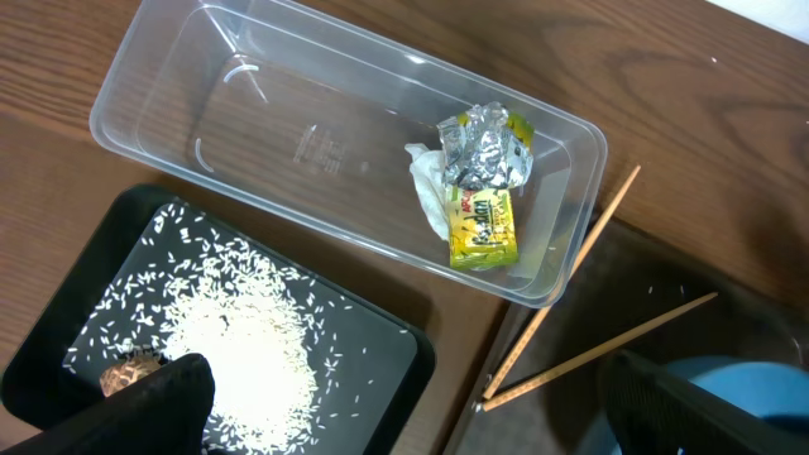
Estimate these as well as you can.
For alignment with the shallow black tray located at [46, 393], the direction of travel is left.
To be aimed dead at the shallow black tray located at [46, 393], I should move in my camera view down.
